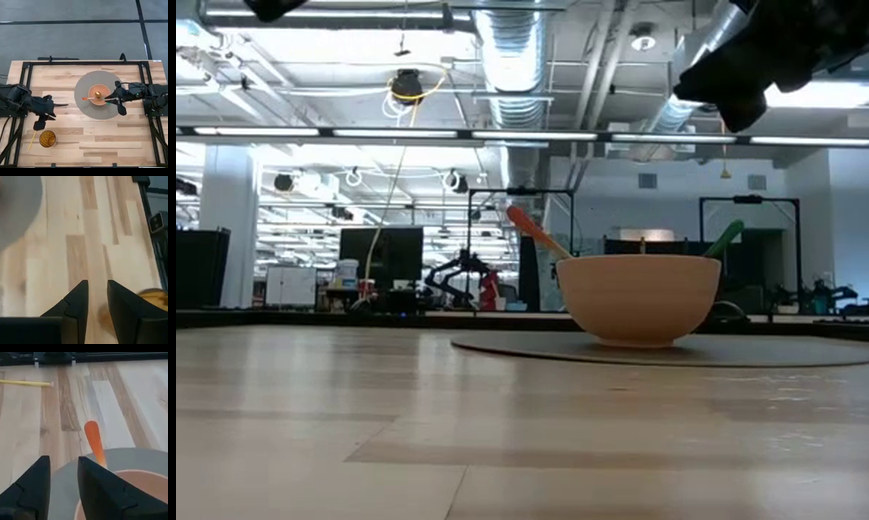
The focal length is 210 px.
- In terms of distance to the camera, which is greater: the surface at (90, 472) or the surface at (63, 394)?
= surface at (63, 394)
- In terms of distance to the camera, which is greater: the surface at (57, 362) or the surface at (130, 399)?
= surface at (57, 362)
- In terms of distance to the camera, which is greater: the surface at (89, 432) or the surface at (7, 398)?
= surface at (7, 398)
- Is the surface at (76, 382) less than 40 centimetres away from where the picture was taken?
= nope
